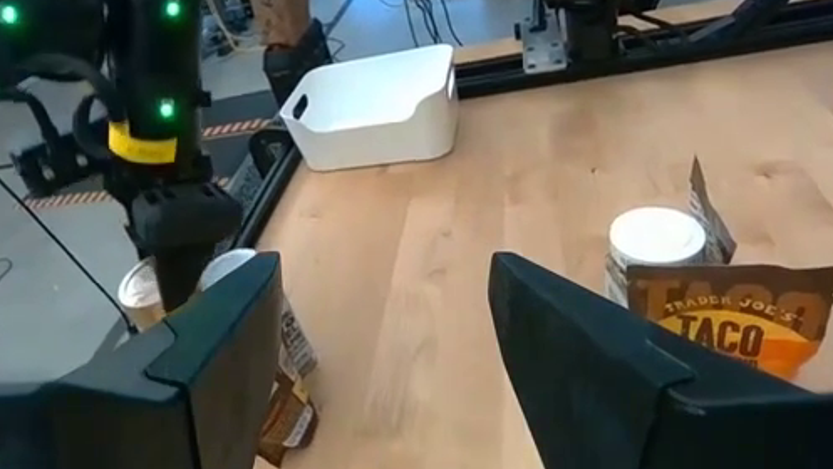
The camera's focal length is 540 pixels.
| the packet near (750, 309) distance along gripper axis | 11.5 centimetres. |
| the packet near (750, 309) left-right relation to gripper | Right. |
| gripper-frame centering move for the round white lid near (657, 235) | Right: 15.6 centimetres, down: 6.4 centimetres. |
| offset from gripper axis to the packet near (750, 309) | Right: 17.6 centimetres, down: 8.0 centimetres. |
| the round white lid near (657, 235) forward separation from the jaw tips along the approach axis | 16.1 centimetres. |
